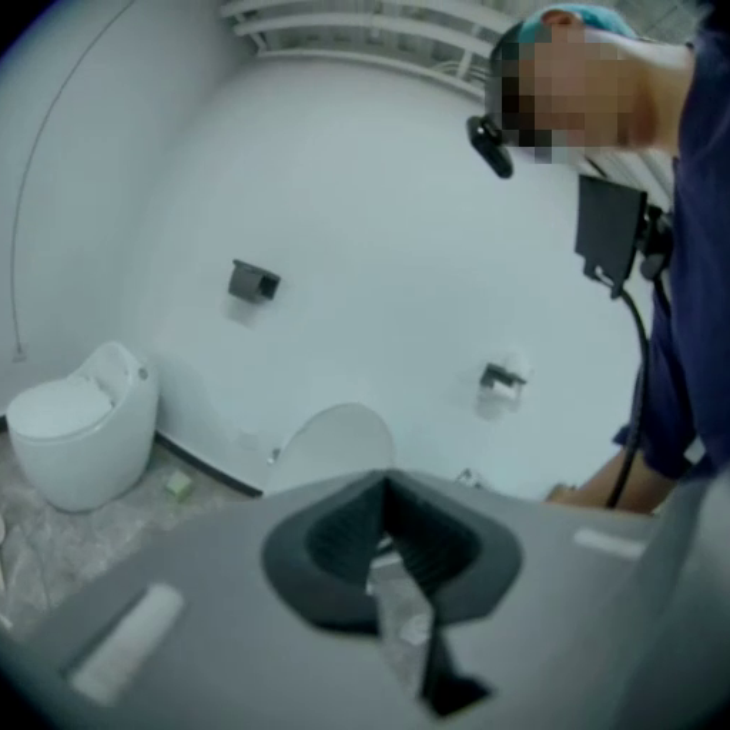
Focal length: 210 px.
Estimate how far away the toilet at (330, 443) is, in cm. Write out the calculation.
Physical span: about 32.6 cm
Opposite edges: (278, 455), (390, 431)
Span in pixels = sqrt((390 - 278)^2 + (455 - 431)^2) = 115 px
Distance = focal length * physical span / span in pixels = 210 * 32.6 / 115 = 59.5 cm
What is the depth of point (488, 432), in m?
0.95
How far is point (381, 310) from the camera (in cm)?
84.1
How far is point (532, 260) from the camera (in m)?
0.83
